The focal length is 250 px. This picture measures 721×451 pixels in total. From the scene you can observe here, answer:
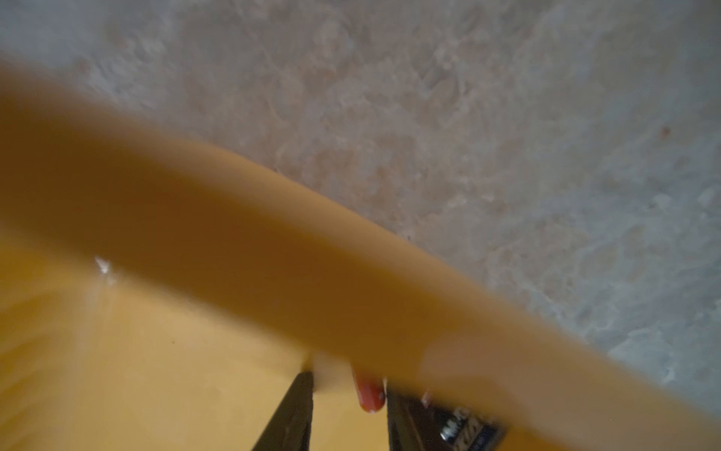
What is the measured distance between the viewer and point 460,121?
73 millimetres

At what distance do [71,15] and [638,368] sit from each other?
224 millimetres

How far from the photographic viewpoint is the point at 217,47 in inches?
2.55

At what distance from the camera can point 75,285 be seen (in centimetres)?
8.1

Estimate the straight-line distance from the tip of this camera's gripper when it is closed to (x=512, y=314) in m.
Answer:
0.066

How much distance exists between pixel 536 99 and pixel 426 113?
3.1 cm

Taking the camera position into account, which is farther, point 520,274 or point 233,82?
point 520,274

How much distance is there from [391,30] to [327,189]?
0.042m

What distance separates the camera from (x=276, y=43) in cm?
6.5

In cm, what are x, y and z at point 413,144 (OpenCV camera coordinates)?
(1.9, -2.6, 7.5)

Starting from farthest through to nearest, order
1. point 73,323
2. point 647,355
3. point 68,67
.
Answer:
1. point 647,355
2. point 73,323
3. point 68,67

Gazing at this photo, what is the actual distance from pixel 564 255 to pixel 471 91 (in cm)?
6.3

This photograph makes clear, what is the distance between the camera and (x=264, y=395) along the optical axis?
101mm

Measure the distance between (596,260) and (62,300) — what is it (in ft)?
0.596

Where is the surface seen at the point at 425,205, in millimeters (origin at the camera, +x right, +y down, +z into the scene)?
(25, -10, 81)

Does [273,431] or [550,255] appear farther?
[550,255]

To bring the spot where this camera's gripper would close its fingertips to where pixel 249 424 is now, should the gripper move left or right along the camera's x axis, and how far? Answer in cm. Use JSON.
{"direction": "left", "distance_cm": 4.2}

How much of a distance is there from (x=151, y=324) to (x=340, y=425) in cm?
8.1

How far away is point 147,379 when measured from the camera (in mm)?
95

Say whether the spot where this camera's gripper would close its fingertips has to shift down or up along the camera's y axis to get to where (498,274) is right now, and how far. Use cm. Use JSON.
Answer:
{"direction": "up", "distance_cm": 3.9}

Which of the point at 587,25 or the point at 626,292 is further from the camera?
the point at 626,292

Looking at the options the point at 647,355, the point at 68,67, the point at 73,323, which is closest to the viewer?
the point at 68,67

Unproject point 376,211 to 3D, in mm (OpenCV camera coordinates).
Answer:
(9, -8, 81)

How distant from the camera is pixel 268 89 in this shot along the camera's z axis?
0.224 ft

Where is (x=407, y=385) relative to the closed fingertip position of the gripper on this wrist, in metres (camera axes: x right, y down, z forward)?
(0.019, -0.004, -0.009)

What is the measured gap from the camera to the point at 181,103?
0.068m

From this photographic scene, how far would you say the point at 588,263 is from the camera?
0.297 ft
